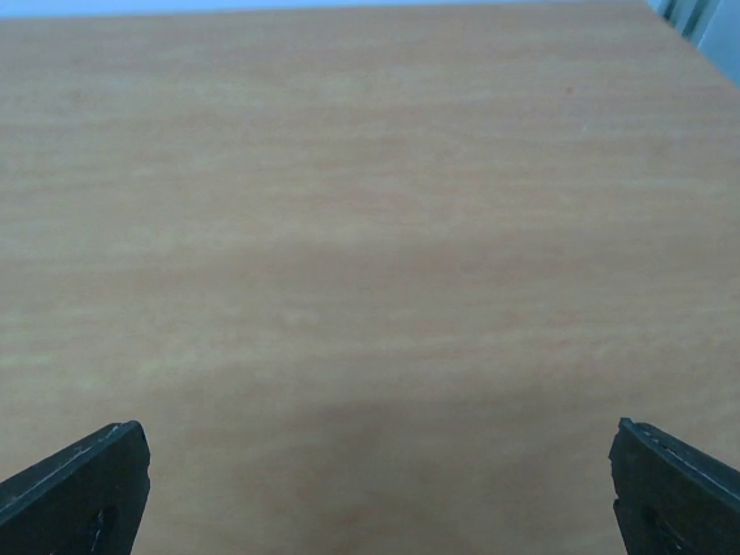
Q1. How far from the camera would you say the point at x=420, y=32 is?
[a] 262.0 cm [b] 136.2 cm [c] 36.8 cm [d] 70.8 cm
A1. [c]

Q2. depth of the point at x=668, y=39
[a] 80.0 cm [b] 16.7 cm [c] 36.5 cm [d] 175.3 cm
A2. [c]

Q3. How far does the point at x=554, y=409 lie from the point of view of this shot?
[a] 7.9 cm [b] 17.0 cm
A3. [b]

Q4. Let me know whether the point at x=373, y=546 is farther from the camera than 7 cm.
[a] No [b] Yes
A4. [b]

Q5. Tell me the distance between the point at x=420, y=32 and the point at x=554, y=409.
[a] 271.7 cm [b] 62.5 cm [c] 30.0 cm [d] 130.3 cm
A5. [c]

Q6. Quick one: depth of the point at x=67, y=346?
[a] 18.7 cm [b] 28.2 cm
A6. [a]

